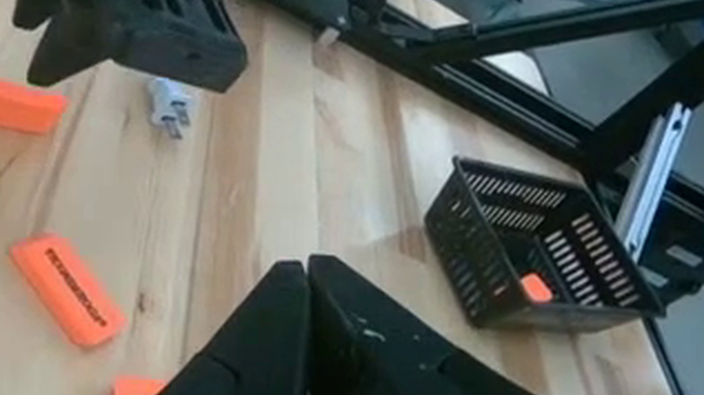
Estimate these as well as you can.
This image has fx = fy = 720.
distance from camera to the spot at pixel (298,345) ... 7.7cm
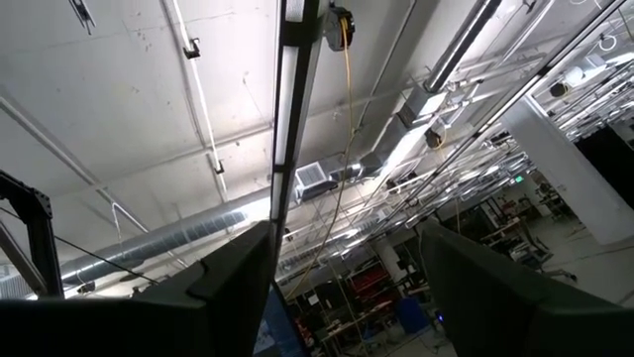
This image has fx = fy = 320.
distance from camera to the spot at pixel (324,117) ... 347.4cm
